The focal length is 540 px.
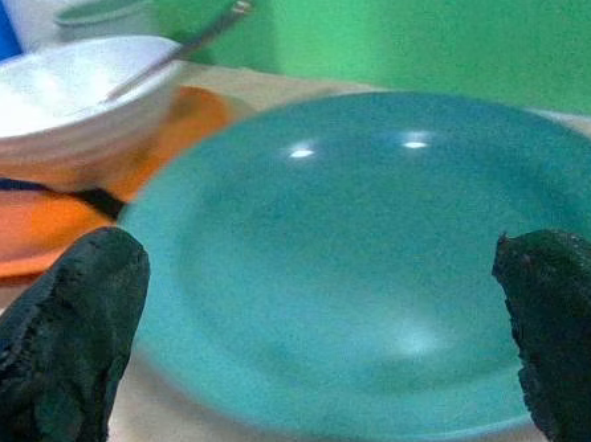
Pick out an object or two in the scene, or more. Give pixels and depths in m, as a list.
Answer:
- teal plate [407, 252]: 0.246 m

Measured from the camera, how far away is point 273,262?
25.0cm

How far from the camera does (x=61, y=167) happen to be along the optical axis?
298 mm

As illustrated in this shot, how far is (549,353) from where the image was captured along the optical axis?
0.083 meters

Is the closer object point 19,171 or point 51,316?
point 51,316

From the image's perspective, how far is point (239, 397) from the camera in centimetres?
18.0

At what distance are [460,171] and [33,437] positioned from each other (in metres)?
0.252

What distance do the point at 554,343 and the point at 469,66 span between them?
32.6 cm

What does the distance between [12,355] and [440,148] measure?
262 millimetres

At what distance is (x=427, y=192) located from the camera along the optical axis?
0.276m

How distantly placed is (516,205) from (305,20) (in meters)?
0.257

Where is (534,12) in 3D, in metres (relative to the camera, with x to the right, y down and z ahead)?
(0.148, -0.129, 0.330)

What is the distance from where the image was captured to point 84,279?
0.071 m

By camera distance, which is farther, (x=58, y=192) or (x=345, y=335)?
(x=58, y=192)

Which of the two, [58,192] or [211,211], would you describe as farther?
[58,192]

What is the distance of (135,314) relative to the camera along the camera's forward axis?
0.286ft

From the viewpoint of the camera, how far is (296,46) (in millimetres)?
453

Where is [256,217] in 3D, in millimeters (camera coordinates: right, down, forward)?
(-20, -2, 276)
